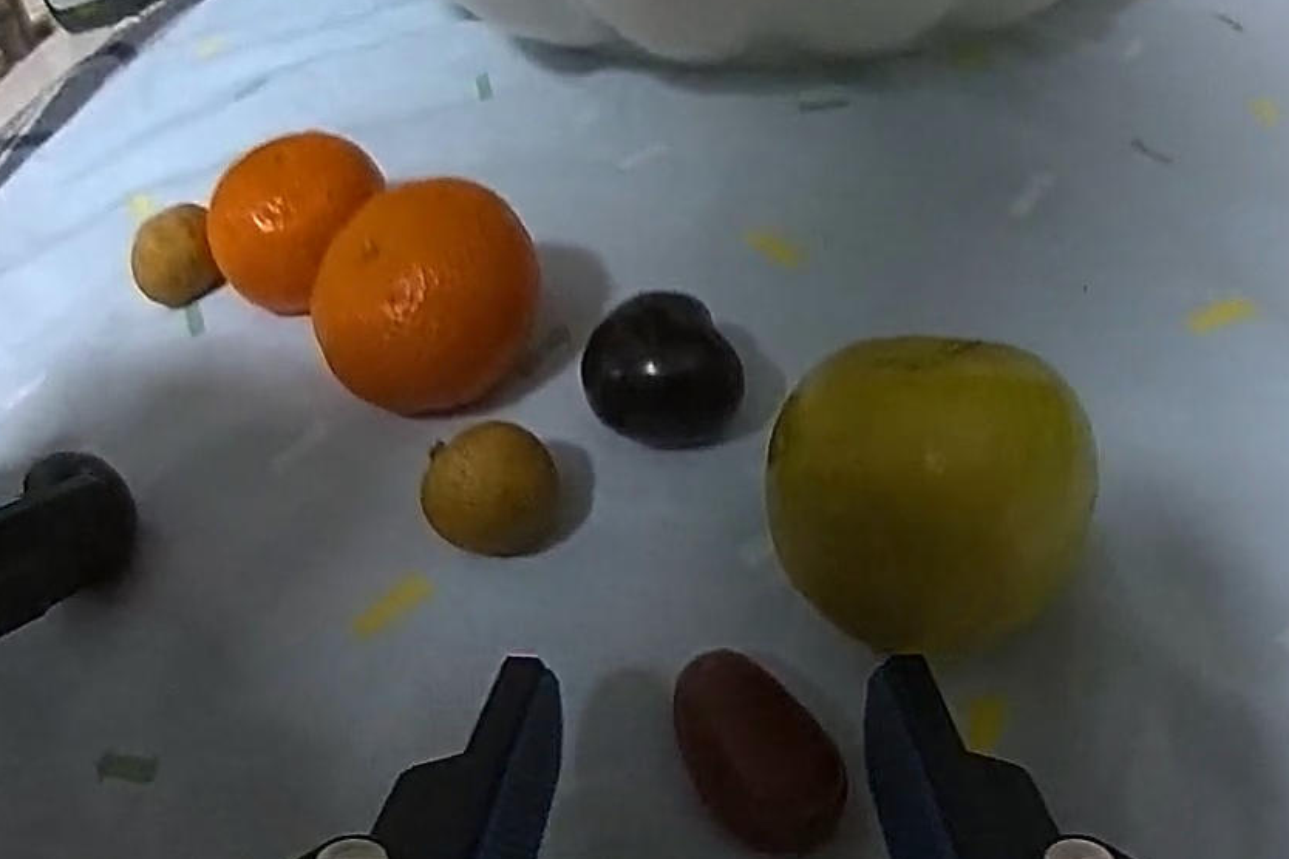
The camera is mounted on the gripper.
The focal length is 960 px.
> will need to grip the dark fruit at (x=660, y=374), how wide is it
2.6 cm
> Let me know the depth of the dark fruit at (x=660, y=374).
16.1 cm
